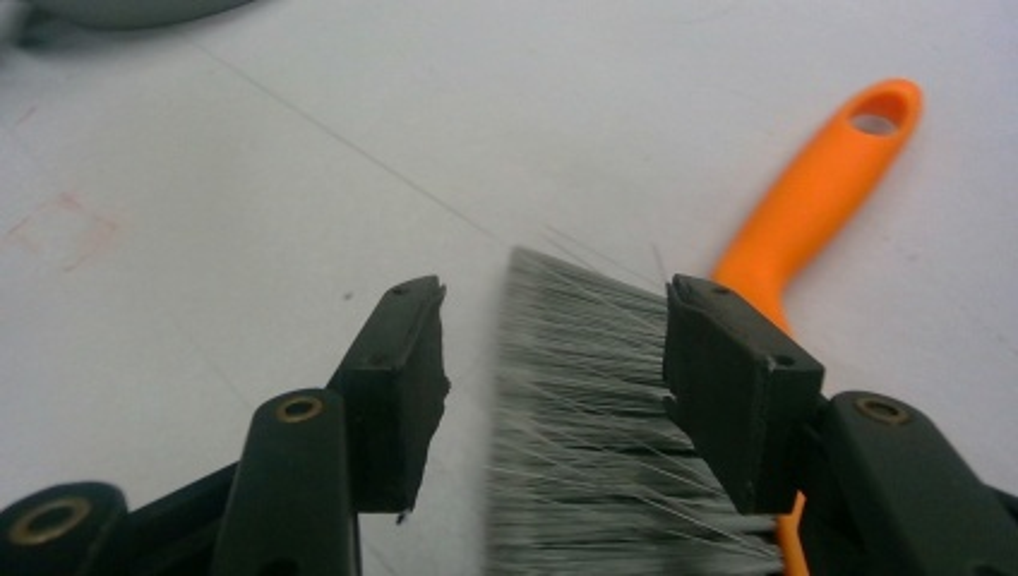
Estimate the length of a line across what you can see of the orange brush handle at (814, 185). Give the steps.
Real size ≈ 2.5 cm
Opposite edges: (786, 168), (853, 210)
Apparent size = √((853 − 786)² + (210 − 168)²) = 79 px
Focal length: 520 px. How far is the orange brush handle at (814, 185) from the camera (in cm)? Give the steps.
Distance = focal length × real size ÷ apparent size = 520 × 2.5 ÷ 79 = 16.5 cm
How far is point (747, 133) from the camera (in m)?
0.192
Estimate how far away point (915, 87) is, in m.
0.189
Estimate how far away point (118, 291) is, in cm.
18.7
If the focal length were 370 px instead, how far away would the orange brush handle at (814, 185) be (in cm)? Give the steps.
Distance = focal length × real size ÷ apparent size = 370 × 2.5 ÷ 79 = 11.7 cm
